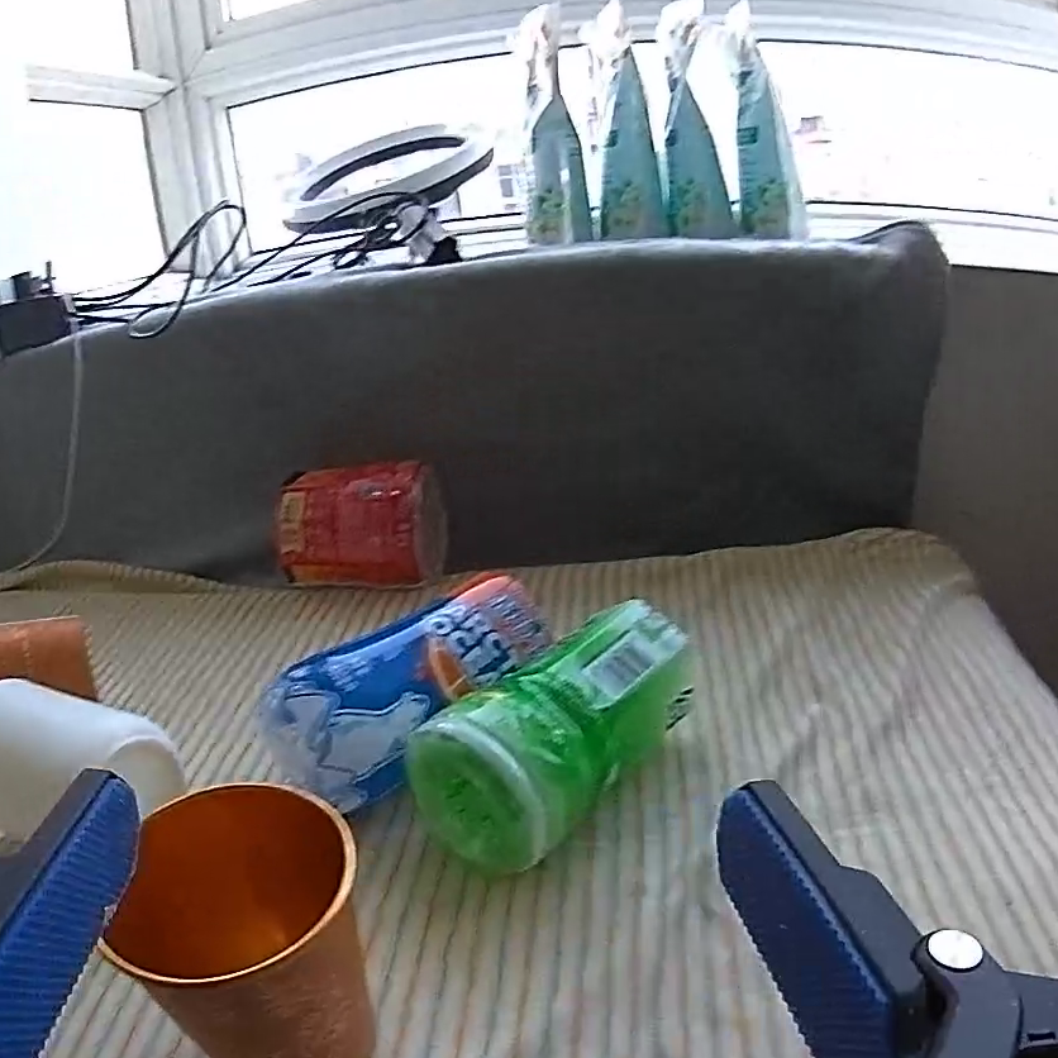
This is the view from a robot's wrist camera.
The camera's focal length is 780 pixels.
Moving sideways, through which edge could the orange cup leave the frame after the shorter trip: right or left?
left
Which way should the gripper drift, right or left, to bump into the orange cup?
left
